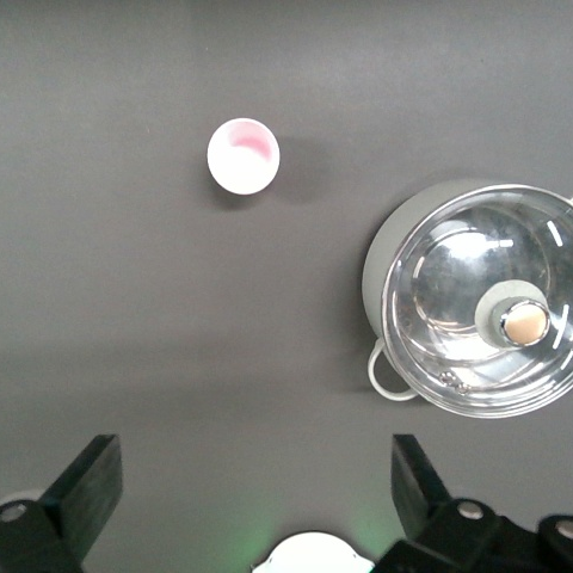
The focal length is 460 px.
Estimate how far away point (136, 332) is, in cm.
62.1
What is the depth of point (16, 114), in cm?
55.9
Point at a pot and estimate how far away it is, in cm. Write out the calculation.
Position in the image: (491, 293)
Edge pixels: (481, 417), (500, 183)
Span in pixels = sqrt((500 - 481)^2 + (417 - 183)^2) = 235 px
Physical span ≈ 23.8 cm
Distance = focal length * physical span / span in pixels = 460 * 23.8 / 235 = 46.6 cm
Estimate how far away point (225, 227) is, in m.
0.588
